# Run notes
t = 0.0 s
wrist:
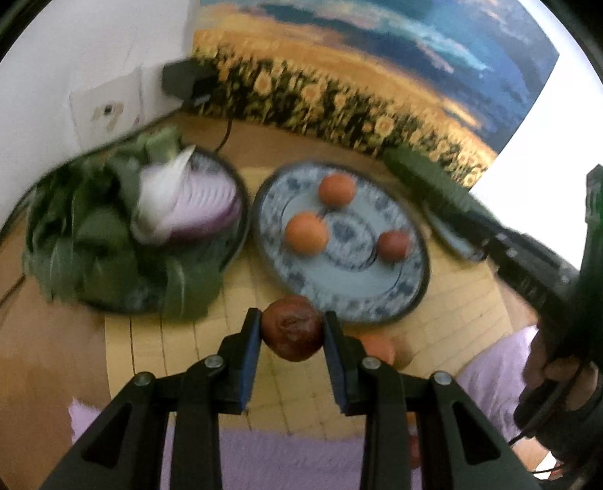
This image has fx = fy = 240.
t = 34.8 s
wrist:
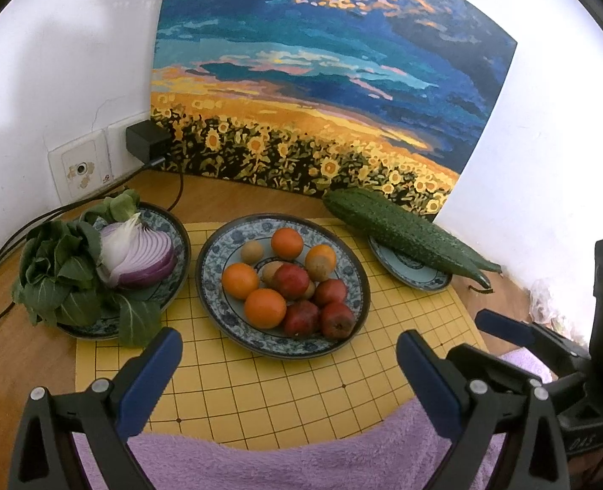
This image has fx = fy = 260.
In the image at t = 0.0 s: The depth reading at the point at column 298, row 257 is 19.0 cm.
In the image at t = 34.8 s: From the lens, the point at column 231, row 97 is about 29.5 cm away.
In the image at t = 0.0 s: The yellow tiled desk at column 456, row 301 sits 22.9 cm from the camera.
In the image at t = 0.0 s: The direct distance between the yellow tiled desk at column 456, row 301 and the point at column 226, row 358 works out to 25.8 cm.
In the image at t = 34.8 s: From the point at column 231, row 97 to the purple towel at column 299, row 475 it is 40.6 cm.
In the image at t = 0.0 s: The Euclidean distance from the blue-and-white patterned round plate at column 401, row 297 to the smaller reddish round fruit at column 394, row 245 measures 4.7 cm.
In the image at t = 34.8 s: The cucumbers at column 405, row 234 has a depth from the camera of 31.1 cm.
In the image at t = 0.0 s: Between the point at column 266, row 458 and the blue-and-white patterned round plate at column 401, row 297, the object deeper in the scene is the blue-and-white patterned round plate at column 401, row 297.
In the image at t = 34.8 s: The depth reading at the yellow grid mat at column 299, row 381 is 19.9 cm.
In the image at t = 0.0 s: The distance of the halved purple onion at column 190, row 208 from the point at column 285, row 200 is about 10.3 cm.
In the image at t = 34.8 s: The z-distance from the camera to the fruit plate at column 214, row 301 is 21.8 cm.
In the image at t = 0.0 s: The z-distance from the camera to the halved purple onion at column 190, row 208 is 13.1 cm.
